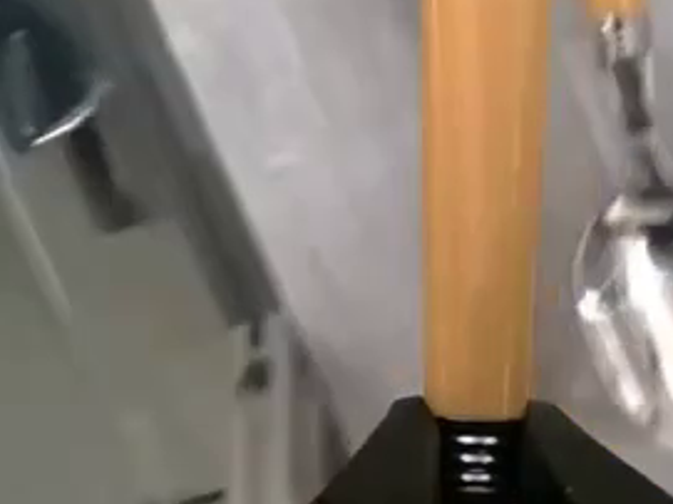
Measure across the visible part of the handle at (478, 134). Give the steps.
True size ≈ 1.4 cm
Endpoints: (423, 134), (542, 134)
Apparent size = 542 − 423 = 119 px
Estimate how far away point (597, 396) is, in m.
0.21
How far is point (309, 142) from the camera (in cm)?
21.8
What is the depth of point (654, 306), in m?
0.19
